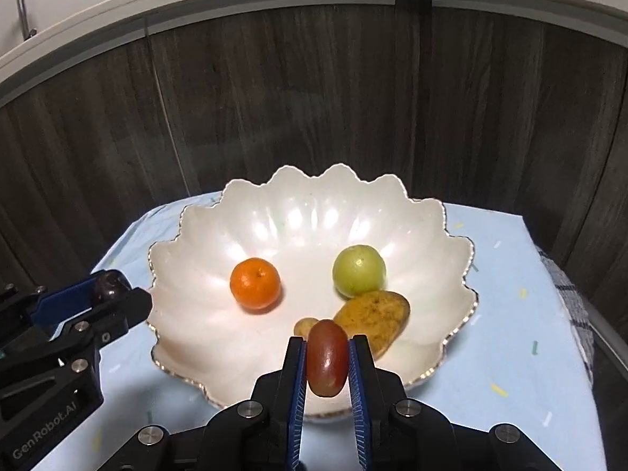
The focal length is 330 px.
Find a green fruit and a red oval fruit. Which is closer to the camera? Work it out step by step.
Green fruit: pixel (358, 266), depth ≈ 27.5 cm
Red oval fruit: pixel (325, 340), depth ≈ 11.7 cm
Comparison: 11.7 < 27.5
Answer: red oval fruit
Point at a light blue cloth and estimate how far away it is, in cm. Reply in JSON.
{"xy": [514, 364], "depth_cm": 23.6}
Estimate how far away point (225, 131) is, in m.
0.47
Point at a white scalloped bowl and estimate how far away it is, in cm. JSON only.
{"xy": [296, 221], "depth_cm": 36.6}
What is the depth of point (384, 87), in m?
0.52
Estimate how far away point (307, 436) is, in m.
0.21
